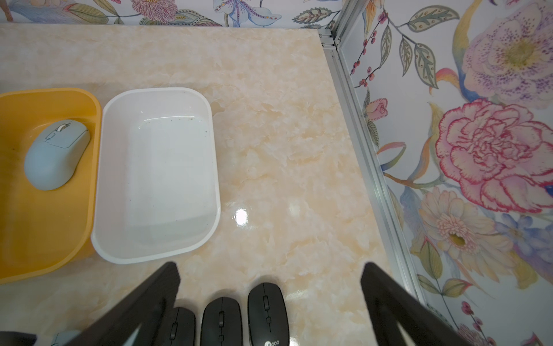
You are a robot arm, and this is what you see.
<question>I want to know the distance between the gripper fingertips and the yellow box located at (47,220). No need to be exact.</question>
<answer>397 millimetres</answer>
<question>whats the distance gripper tips -> the black mouse located at (268,317)
No need to be exact.</question>
<answer>238 millimetres</answer>
